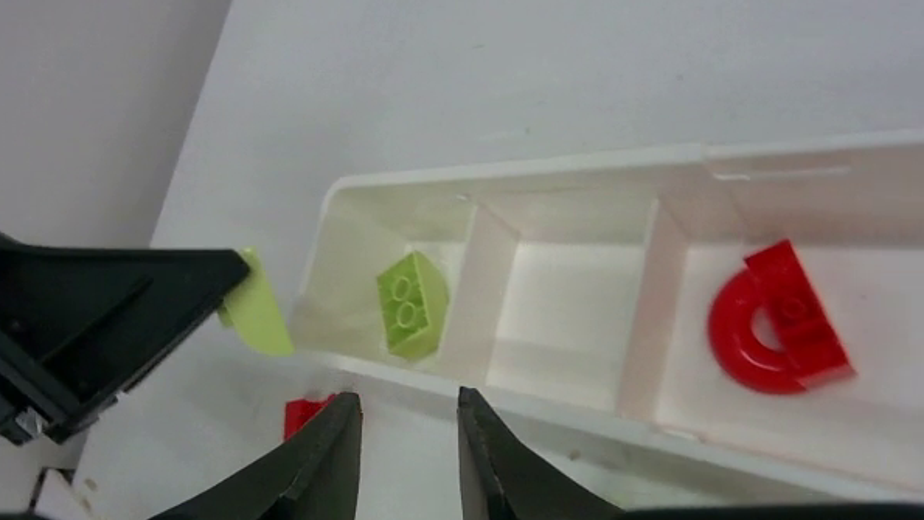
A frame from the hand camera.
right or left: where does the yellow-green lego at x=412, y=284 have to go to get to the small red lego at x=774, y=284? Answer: right
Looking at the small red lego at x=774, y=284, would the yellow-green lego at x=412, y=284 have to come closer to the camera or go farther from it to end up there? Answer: closer
